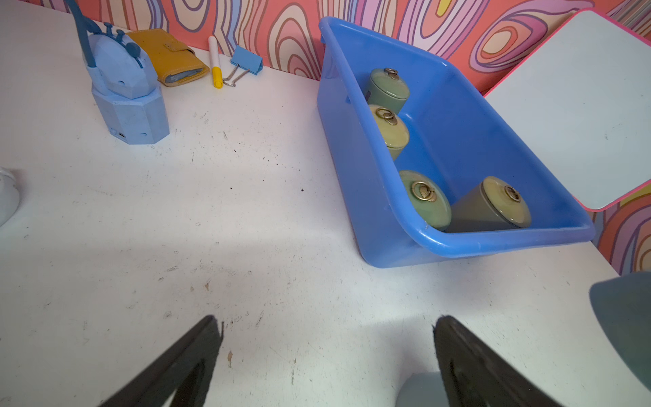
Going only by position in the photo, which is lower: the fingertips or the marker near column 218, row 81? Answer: In the photo, the fingertips appear lower than the marker near column 218, row 81.
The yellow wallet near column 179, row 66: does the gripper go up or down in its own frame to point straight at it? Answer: In the end effector's frame, pointing straight at the yellow wallet near column 179, row 66 requires the gripper to move up.
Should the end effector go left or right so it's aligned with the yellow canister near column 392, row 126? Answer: From what I can see, right.
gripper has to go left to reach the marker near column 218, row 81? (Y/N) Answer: Y
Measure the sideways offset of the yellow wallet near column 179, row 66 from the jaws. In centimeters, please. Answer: 22.1 cm to the left, approximately.
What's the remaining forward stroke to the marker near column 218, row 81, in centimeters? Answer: About 34.9 cm.
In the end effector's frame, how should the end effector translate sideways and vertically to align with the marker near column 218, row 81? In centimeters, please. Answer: Aligning the claw with the marker near column 218, row 81 in the gripper frame takes 17.6 cm to the left and 8.2 cm up.
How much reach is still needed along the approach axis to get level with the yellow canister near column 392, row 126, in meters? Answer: Around 0.250 m forward.
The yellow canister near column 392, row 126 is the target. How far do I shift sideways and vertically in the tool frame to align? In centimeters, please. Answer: The gripper should go 8.7 cm to the right and 3.3 cm up.
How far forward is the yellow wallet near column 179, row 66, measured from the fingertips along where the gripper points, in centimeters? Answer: Around 32.8 cm to go.
